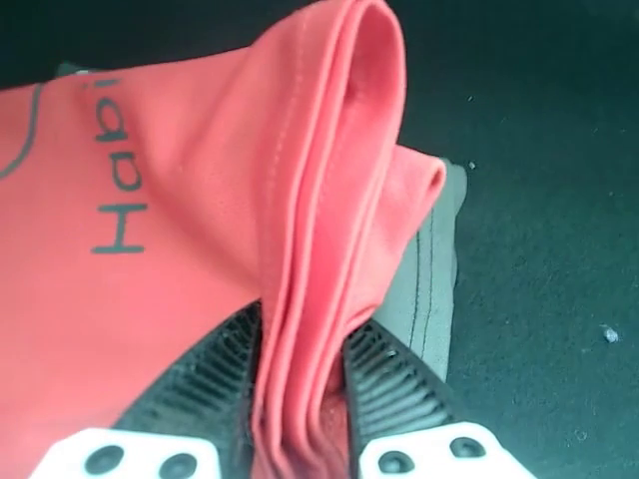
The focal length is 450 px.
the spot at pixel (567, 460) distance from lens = 23.5 cm
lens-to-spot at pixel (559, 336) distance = 24.2 cm
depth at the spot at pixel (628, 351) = 25.1 cm
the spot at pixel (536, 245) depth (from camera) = 24.6 cm
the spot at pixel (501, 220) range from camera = 24.3 cm
